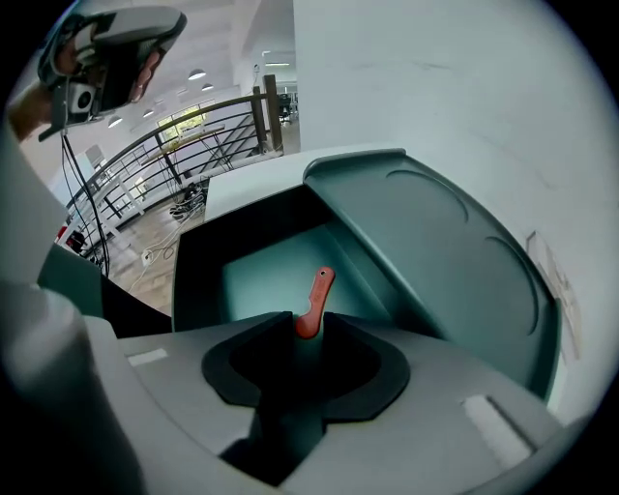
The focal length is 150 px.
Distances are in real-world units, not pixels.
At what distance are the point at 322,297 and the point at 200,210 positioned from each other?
6.600ft

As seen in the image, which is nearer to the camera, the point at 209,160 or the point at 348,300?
the point at 348,300

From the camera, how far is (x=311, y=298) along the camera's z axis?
0.384ft

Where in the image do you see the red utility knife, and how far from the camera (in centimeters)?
(314, 302), 11.5 centimeters

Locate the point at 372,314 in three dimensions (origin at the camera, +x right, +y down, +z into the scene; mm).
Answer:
(49, 57, 105)

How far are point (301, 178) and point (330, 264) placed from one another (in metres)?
0.182

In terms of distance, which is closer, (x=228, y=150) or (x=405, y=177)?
(x=405, y=177)

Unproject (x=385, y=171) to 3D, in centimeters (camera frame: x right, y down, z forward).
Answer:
(7.1, -6.8, 12.2)

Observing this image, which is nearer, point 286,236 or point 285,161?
point 286,236

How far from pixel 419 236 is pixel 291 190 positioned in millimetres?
105

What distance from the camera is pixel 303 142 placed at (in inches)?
42.16

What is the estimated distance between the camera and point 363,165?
0.413ft

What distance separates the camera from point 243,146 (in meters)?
1.879

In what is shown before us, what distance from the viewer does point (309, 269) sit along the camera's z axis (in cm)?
13.4

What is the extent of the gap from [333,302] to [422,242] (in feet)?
0.260

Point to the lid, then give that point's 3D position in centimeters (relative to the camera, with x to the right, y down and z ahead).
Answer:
[436,260], at (7.0, 1.0, 6.7)

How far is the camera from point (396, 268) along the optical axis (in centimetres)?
6.6

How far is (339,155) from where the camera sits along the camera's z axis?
0.392 feet

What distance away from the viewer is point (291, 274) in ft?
0.436
